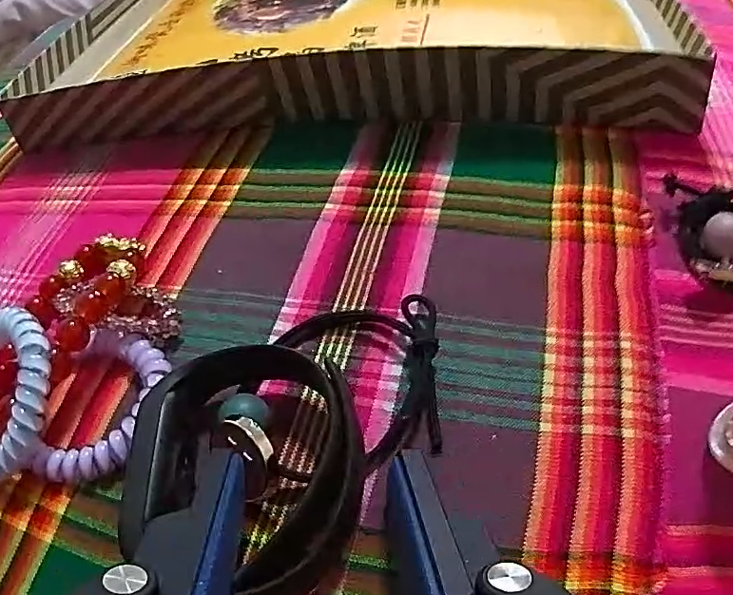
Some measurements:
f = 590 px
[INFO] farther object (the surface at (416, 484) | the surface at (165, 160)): surface at (165, 160)
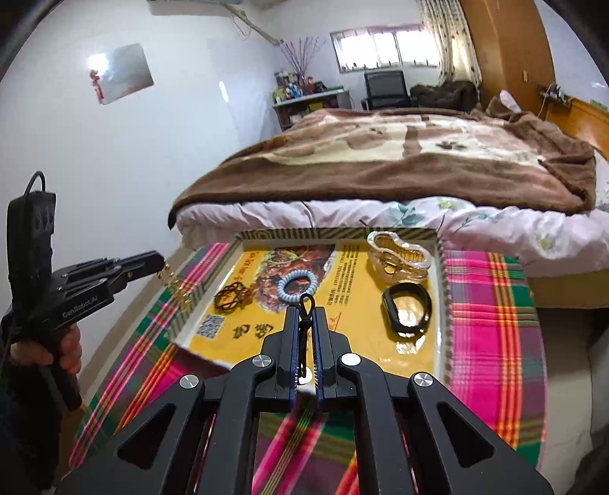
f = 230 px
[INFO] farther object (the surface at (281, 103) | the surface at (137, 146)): surface at (281, 103)
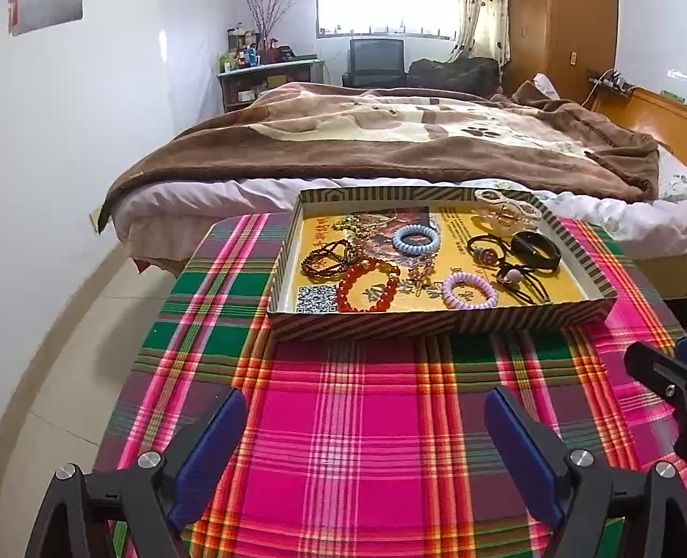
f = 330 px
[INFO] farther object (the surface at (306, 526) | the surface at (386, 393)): surface at (386, 393)
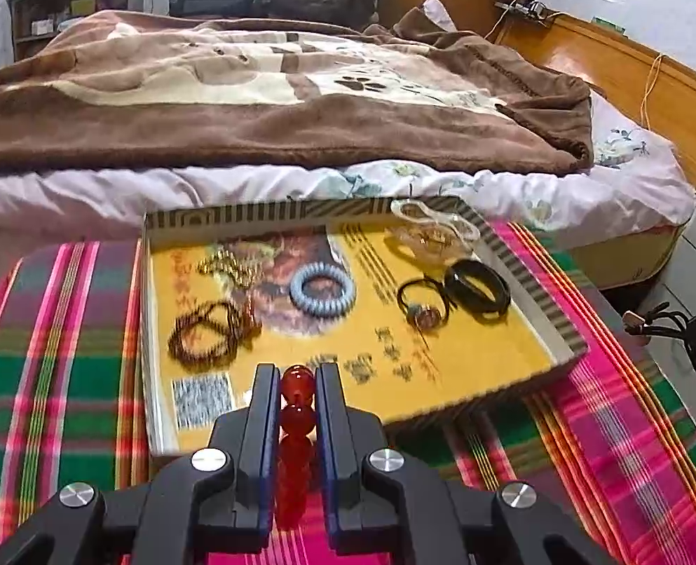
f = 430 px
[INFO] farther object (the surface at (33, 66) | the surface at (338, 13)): surface at (338, 13)
